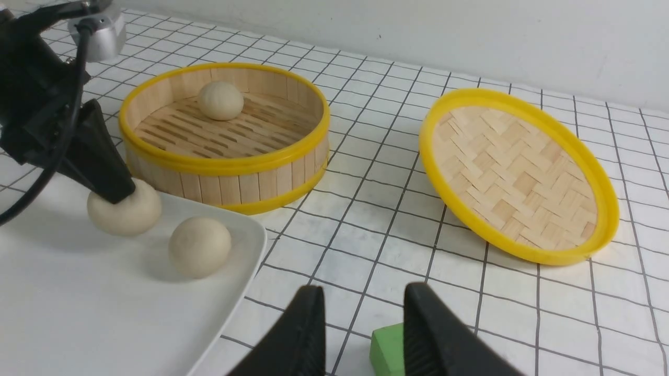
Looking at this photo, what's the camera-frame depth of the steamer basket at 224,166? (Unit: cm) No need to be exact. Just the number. 44
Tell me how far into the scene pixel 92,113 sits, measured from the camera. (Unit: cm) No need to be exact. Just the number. 35
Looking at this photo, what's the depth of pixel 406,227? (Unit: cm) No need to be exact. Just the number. 47
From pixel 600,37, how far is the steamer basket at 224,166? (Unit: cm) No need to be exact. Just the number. 55
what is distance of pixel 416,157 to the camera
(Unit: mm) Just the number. 574
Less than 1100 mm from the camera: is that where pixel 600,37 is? yes
